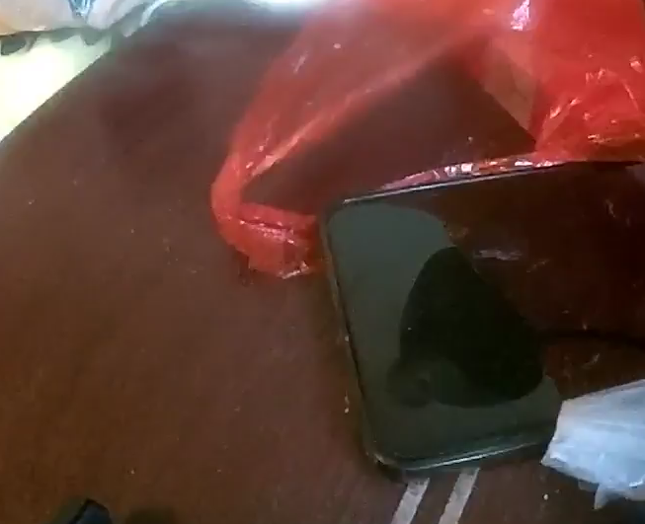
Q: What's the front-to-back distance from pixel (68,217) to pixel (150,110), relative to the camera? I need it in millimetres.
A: roughly 38 mm
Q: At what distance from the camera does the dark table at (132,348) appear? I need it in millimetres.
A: roughly 151 mm
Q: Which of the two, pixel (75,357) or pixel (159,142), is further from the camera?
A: pixel (159,142)
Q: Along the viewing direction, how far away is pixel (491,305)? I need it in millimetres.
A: roughly 146 mm
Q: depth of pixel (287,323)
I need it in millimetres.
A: roughly 154 mm
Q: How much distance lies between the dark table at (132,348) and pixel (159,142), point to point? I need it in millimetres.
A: roughly 89 mm
